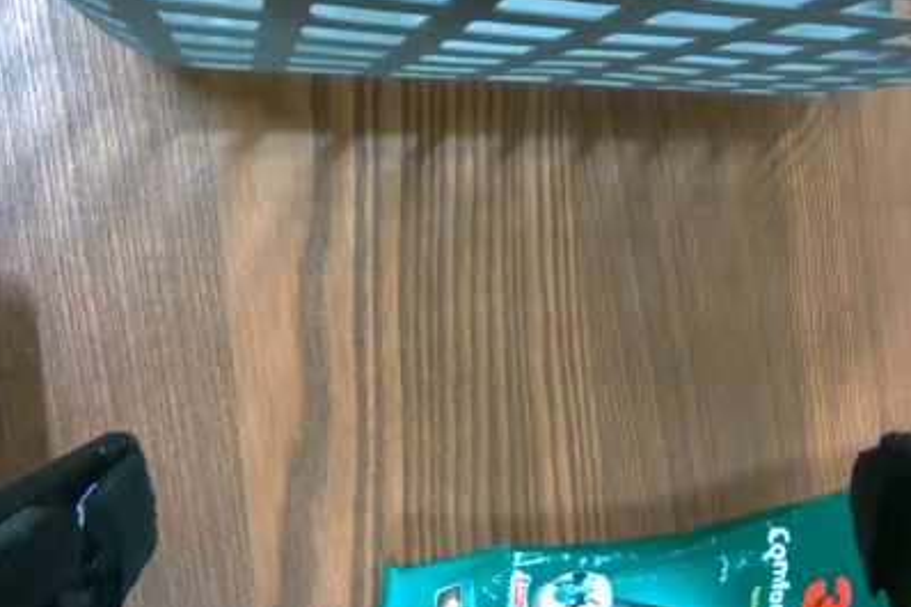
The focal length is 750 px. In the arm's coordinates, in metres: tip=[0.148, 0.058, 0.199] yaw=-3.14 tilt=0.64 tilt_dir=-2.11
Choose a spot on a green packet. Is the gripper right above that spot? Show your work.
Green packet: pixel (763, 569)
Spot straight below the gripper: (312, 335)
Gap right in the picture ≈ 0.205 m
Gap up in the picture ≈ -0.110 m
Picture right, in the arm's axes = (cos(yaw), sin(yaw)) = (cos(-3.14), sin(-3.14)) = (-1.000, -0.002)
Picture up, in the arm's axes = (-sin(yaw), cos(yaw)) = (0.002, -1.000)
Move = gap right · picture right + gap up · picture up = 0.205 · (-1.000, -0.002) + (-0.110) · (0.002, -1.000) = (-0.205, 0.110) m
Goal = tip + move = (0.148, 0.058) + (-0.205, 0.110) = (-0.057, 0.168) m
Distance to move = √((-0.205)² + 0.110²) = 0.233 m
Lined up (within 0.02 m)? 0.233 ≥ 0.02, so no
